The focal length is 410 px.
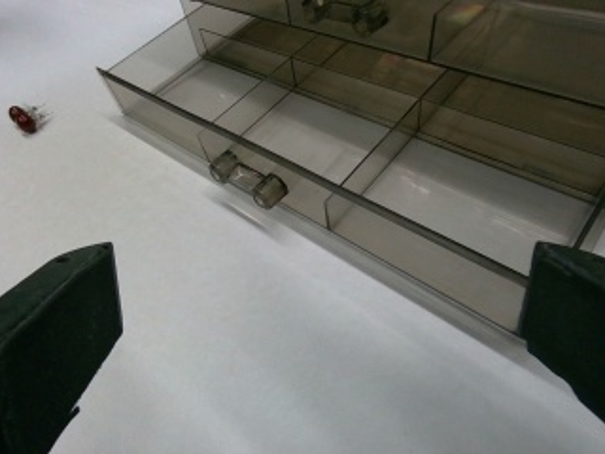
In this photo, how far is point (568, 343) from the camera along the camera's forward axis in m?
0.07

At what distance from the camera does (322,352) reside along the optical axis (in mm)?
131

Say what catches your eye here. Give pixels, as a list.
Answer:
- clear knob handle (248, 180)

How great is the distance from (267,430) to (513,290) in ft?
0.25

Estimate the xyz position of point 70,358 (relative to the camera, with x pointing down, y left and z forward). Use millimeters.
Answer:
(22, 38, 65)

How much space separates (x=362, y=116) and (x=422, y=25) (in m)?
0.06

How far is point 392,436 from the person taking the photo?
115 mm

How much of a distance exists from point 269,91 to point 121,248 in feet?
0.34

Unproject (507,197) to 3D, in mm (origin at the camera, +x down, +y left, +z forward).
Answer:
(-11, -78, 161)

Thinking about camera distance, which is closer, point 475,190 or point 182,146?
point 475,190

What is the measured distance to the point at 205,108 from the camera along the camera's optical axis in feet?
0.73

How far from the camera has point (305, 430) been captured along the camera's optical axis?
4.63 inches

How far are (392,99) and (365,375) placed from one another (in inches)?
4.65

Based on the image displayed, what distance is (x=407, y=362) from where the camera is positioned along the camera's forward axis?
0.13 metres

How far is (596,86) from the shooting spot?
0.426ft

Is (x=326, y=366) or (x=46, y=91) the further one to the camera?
(x=46, y=91)

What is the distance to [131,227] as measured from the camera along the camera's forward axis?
0.573ft

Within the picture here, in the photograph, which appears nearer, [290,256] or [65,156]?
[290,256]
